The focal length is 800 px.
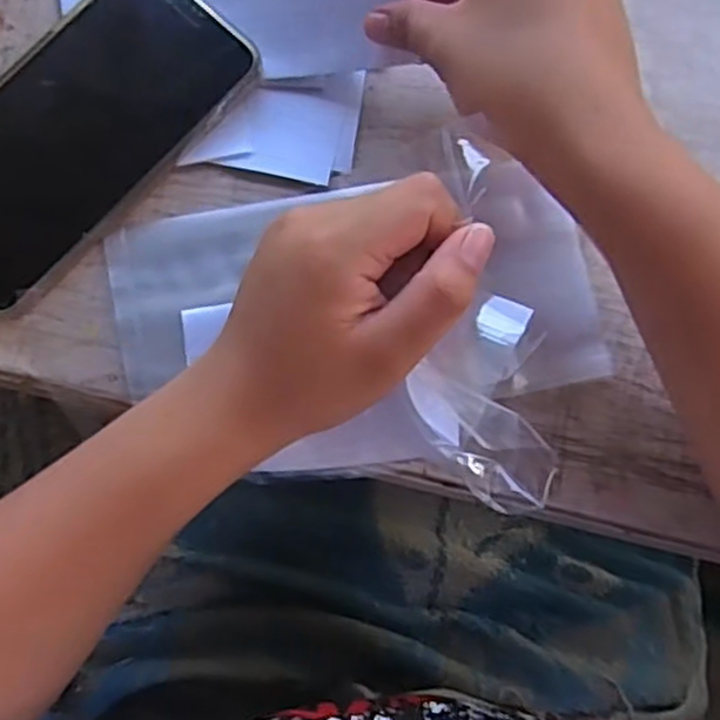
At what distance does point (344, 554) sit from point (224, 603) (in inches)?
2.95

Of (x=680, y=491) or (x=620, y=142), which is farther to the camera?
(x=680, y=491)

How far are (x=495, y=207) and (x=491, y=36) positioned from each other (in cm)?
9.1

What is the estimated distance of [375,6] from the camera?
0.324 m

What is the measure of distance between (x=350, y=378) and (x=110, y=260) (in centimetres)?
13.3

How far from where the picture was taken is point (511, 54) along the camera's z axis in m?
0.263

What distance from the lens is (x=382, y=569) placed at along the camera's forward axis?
475 mm

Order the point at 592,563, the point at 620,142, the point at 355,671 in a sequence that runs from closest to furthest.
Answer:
the point at 620,142 < the point at 355,671 < the point at 592,563

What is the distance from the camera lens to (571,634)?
18.81 inches

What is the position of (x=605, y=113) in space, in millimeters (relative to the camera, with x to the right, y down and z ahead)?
(78, -79, 254)

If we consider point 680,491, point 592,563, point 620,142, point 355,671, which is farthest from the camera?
point 592,563

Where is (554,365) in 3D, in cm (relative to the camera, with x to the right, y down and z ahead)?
(8.3, 0.2, 34.0)

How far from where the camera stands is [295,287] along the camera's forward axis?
26.7cm

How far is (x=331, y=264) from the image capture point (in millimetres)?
260

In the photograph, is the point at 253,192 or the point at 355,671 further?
the point at 355,671

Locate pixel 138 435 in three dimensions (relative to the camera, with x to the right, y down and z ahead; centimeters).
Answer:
(-8.3, 2.8, 30.2)

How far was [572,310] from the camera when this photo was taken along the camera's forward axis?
1.118 feet

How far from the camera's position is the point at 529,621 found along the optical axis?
1.588 feet

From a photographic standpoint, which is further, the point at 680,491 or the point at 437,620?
the point at 437,620

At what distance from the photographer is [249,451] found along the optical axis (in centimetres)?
29.1

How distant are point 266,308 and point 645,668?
34.7 cm

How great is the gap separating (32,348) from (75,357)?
18 millimetres

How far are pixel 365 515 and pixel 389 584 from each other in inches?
1.68
